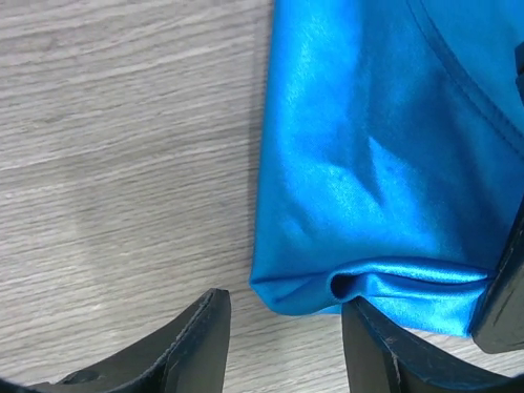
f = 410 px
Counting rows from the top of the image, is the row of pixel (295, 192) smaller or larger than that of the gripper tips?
smaller

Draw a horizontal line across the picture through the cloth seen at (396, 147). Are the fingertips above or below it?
below

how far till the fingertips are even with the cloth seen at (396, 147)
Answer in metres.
approx. 0.062 m

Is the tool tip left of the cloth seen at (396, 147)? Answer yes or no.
yes

